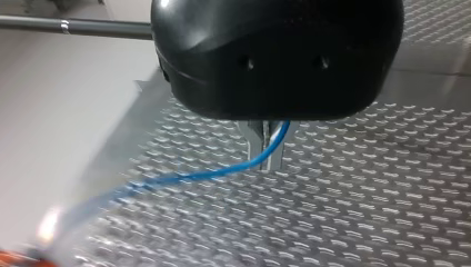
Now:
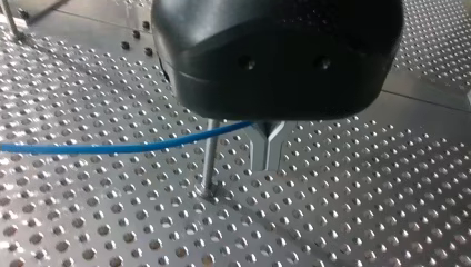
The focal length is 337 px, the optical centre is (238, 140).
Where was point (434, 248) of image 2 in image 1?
out of view
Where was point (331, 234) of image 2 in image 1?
out of view
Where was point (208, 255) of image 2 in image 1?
out of view
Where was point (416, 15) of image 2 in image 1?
out of view
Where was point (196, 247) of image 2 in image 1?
out of view
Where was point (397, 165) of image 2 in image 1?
out of view
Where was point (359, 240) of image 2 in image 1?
out of view
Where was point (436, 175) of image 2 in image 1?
out of view
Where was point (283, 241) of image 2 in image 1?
out of view
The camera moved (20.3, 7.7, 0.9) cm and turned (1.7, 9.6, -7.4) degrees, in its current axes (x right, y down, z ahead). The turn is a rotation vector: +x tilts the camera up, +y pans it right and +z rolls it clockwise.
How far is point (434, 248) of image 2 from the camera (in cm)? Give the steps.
Match in image 1: out of view, so can't triangulate
Estimated depth ≈ 27.4 cm
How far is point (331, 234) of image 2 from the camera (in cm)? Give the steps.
Match in image 1: out of view, so can't triangulate
Estimated depth ≈ 27.4 cm
